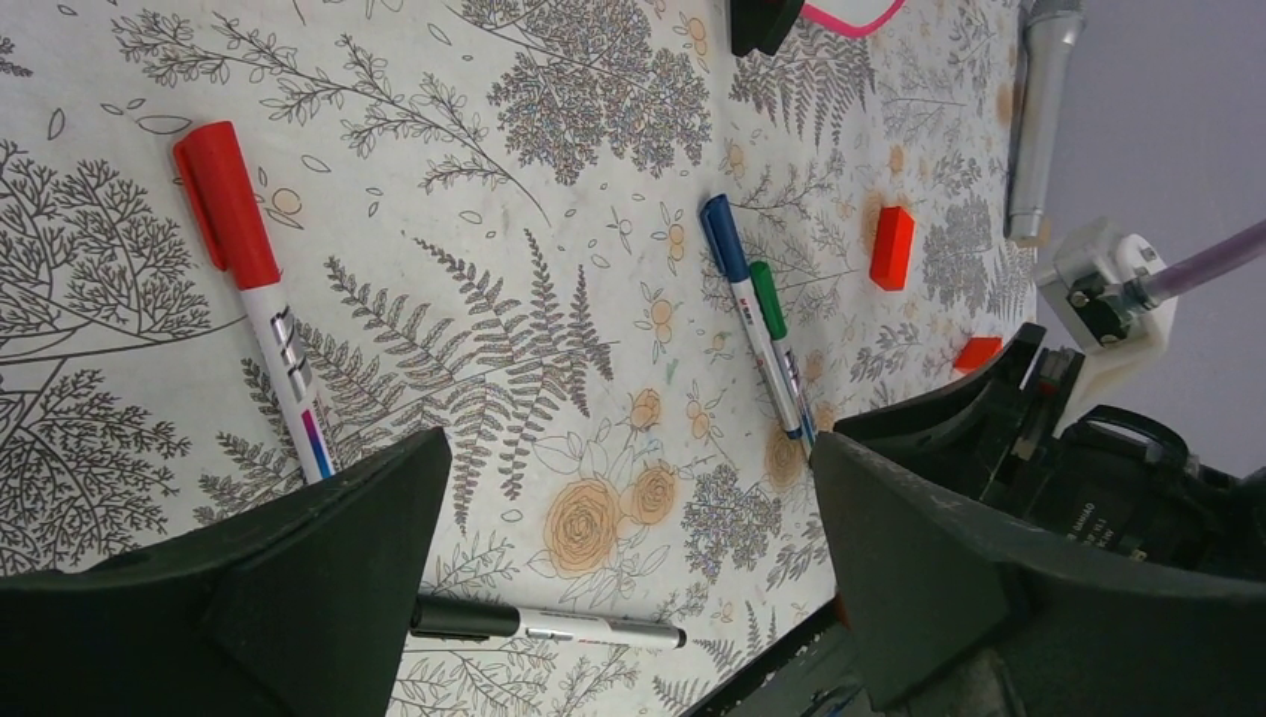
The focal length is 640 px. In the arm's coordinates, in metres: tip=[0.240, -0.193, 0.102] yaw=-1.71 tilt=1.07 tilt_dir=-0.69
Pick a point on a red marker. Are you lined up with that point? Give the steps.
Red marker: at (247, 262)
Going straight down, the gripper lands at: (436, 415)
Offset right in the image ≈ -0.058 m
Offset up in the image ≈ 0.044 m
Image right, in the arm's axes = (cos(yaw), sin(yaw)) = (cos(-1.71), sin(-1.71)) = (-0.139, -0.990)
Image up, in the arm's axes = (-sin(yaw), cos(yaw)) = (0.990, -0.139)
Move = offset right * image right + offset up * image up = -0.058 * (-0.139, -0.990) + 0.044 * (0.990, -0.139) = (0.052, 0.051) m
Target = tip + move = (0.240, -0.193) + (0.052, 0.051) = (0.292, -0.142) m
Length of the move = sqrt(0.052^2 + 0.051^2) = 0.073 m
Lined up (within 0.02 m)? 0.073 >= 0.02, so no
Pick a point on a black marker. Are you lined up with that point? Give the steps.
Black marker: at (554, 625)
Going straight down, the gripper lands at: (436, 415)
Offset right in the image ≈ 0.044 m
Offset up in the image ≈ -0.084 m
Image right, in the arm's axes = (cos(yaw), sin(yaw)) = (cos(-1.71), sin(-1.71)) = (-0.139, -0.990)
Image up, in the arm's axes = (-sin(yaw), cos(yaw)) = (0.990, -0.139)
Move = offset right * image right + offset up * image up = 0.044 * (-0.139, -0.990) + (-0.084) * (0.990, -0.139) = (-0.089, -0.032) m
Target = tip + move = (0.240, -0.193) + (-0.089, -0.032) = (0.151, -0.225) m
Length of the move = sqrt((-0.089)^2 + (-0.032)^2) = 0.095 m
Lined up (within 0.02 m)? 0.095 >= 0.02, so no
